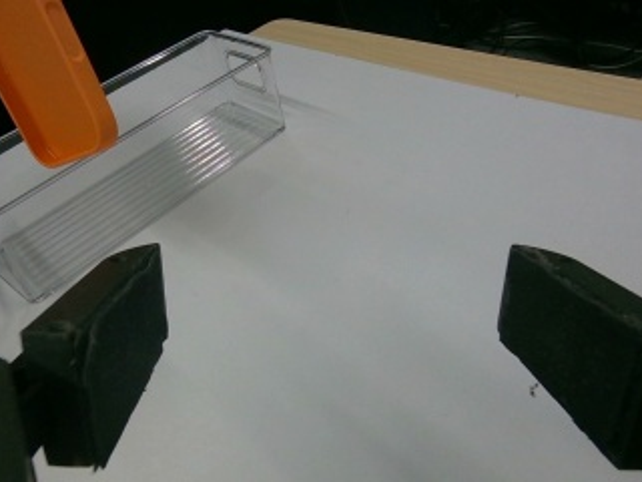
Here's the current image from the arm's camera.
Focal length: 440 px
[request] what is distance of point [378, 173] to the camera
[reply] About 13.1 in from the camera.
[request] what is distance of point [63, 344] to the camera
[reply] About 2.3 in from the camera.
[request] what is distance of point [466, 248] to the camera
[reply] About 10.7 in from the camera.
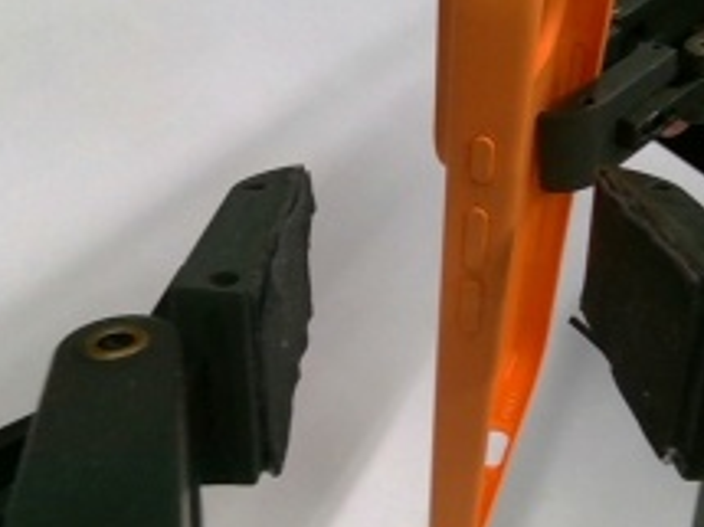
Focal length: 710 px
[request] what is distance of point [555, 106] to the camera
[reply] About 6.2 in from the camera.
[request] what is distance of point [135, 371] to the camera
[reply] About 2.8 in from the camera.
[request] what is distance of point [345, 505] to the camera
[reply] About 9.9 in from the camera.
